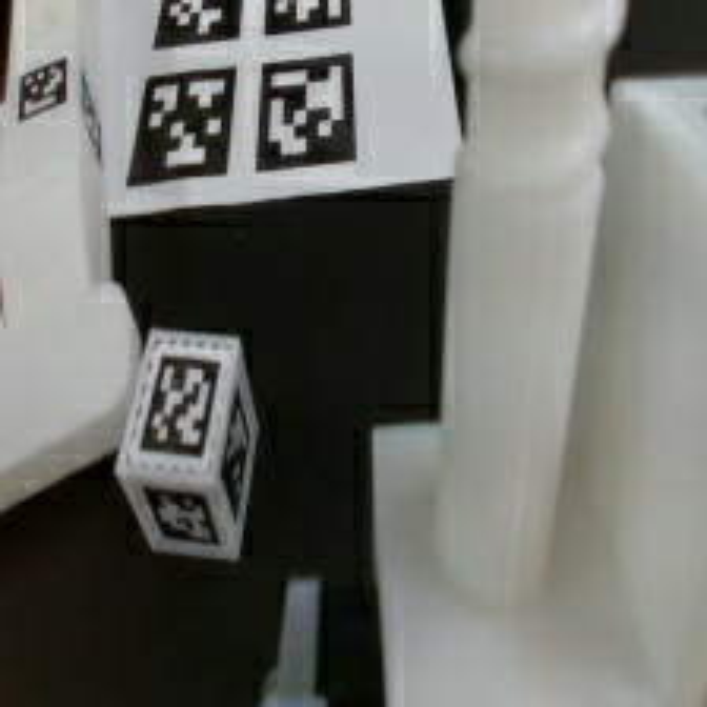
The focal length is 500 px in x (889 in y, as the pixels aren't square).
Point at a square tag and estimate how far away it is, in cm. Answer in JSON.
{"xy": [307, 108], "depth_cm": 24.9}
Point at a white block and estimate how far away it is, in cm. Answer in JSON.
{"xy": [187, 452], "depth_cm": 14.8}
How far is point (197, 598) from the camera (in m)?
0.164
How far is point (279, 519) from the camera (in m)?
0.172
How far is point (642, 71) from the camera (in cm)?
24.7
